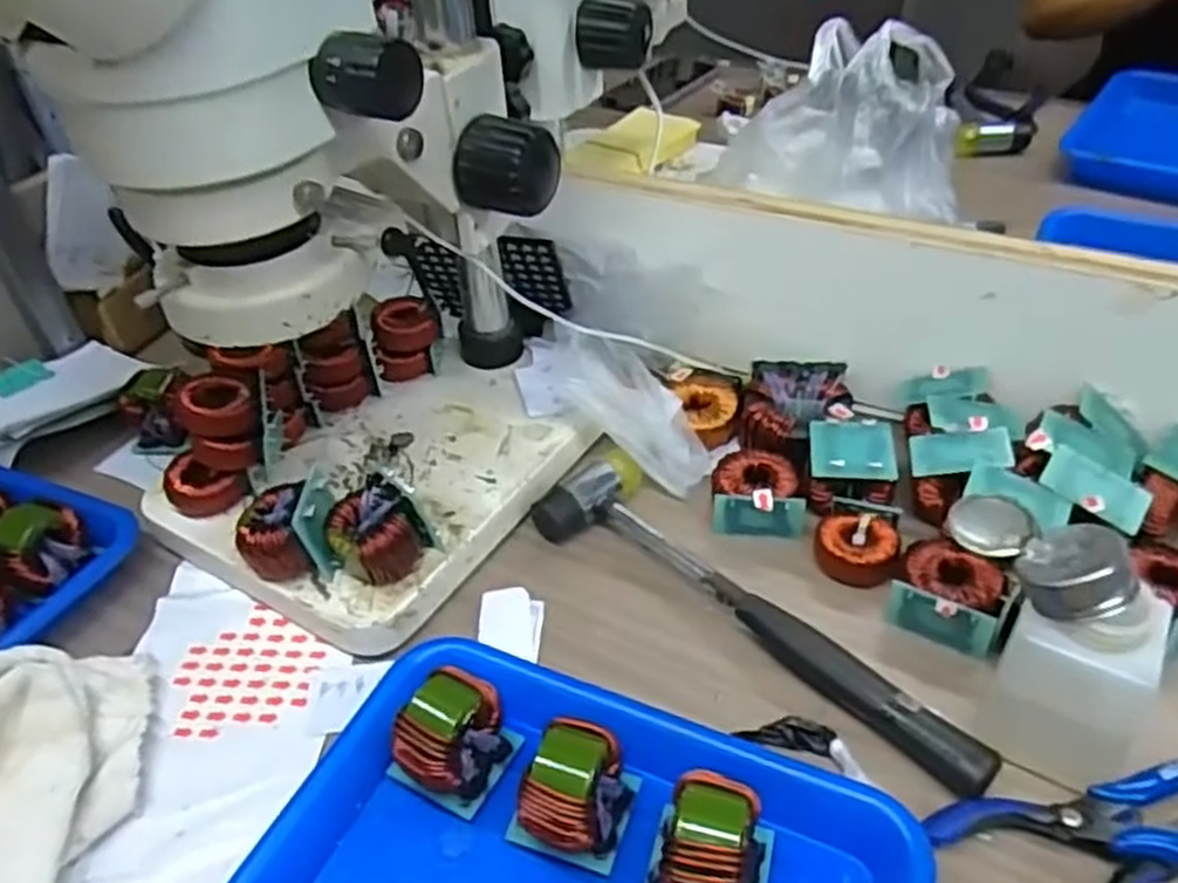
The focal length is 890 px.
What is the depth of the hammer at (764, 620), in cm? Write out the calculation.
Edges: (558, 482), (1000, 759)
Real size parallel to the image plane ≈ 27.0 cm
Apparent size = sqrt((1000 - 558)^2 + (759 - 482)^2) = 522 px
Depth = focal length * real size / apparent size = 890 * 27.0 / 522 = 46.0 cm
